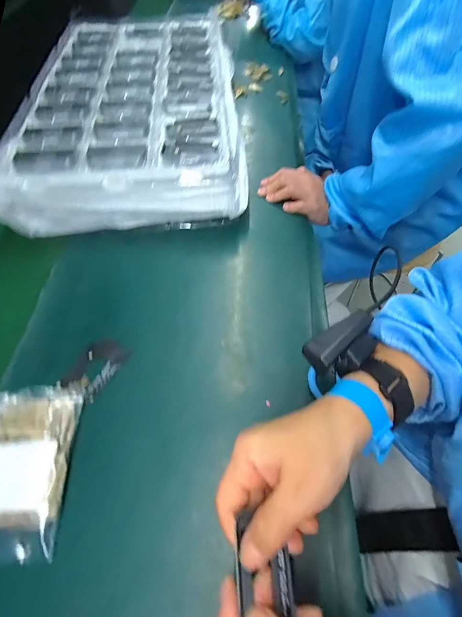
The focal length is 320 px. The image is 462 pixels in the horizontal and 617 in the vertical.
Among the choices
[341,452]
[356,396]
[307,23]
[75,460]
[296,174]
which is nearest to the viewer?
[341,452]

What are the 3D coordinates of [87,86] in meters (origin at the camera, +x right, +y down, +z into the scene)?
(-0.234, -0.370, 0.504)

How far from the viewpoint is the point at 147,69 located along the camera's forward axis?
51.8 cm

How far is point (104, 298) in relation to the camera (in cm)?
42.1

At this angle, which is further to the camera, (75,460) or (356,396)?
(75,460)

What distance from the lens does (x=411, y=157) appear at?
0.329 m

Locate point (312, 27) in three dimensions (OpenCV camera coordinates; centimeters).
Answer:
(19.9, -69.0, 66.5)

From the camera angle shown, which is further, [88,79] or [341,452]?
[88,79]

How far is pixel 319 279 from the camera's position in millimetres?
416

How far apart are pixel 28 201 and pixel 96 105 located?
0.195 m

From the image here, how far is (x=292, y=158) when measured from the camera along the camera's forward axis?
54.8 cm

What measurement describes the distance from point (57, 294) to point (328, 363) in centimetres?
32.7

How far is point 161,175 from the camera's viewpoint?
0.393 metres

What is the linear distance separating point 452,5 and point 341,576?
523 mm

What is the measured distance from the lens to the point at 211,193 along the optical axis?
16.04 inches

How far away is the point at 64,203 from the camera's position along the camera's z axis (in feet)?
1.352

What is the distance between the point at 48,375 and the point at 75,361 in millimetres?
26

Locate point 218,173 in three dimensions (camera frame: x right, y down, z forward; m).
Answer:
(-0.014, -0.176, 0.390)

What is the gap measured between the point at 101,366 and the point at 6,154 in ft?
1.001

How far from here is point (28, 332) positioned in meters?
0.376

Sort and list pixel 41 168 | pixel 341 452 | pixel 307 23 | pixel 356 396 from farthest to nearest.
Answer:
1. pixel 307 23
2. pixel 41 168
3. pixel 356 396
4. pixel 341 452

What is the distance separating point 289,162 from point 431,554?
1.836 ft

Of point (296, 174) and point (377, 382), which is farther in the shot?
point (296, 174)
